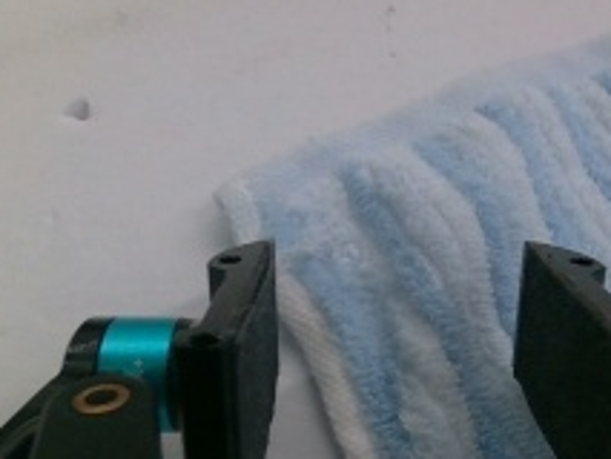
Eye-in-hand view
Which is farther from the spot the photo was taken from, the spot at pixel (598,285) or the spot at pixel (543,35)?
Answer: The spot at pixel (543,35) is deeper.
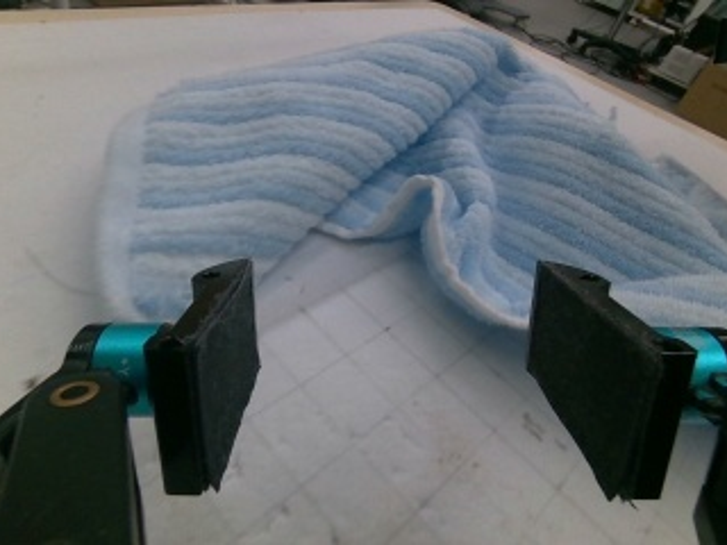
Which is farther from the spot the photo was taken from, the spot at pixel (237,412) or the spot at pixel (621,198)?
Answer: The spot at pixel (621,198) is deeper.
